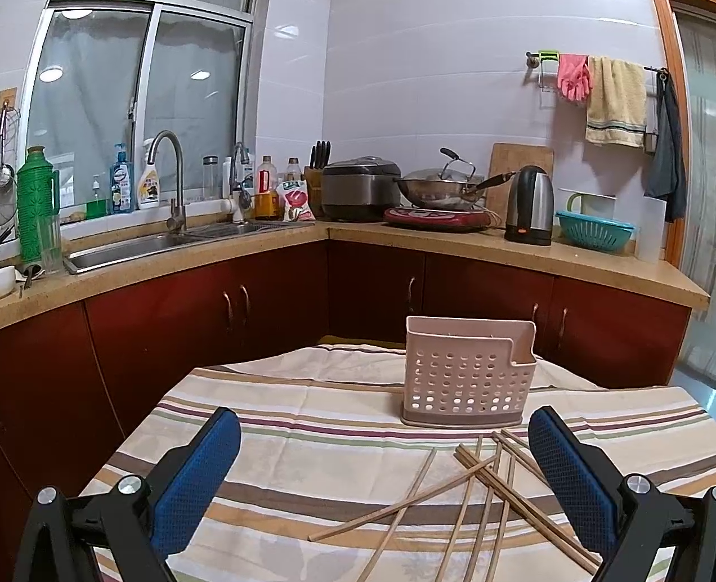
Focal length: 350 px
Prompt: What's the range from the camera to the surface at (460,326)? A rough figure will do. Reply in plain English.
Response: The z-distance from the camera to the surface at (460,326) is 48 centimetres.

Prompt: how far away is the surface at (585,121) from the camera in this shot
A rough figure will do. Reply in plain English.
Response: From where the picture was taken, the surface at (585,121) is about 101 centimetres away.

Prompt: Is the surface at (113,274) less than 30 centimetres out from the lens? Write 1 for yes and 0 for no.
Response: 0

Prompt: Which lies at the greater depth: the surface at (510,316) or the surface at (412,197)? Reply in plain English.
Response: From the camera's viewpoint, the farther of the surface at (510,316) and the surface at (412,197) is the surface at (412,197).

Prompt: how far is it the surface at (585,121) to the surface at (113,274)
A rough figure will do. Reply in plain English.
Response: The 3D distance between the surface at (585,121) and the surface at (113,274) comes to 156 centimetres.

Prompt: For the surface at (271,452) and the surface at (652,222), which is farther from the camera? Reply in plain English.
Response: As for the surface at (271,452) and the surface at (652,222), the farther away is the surface at (652,222).

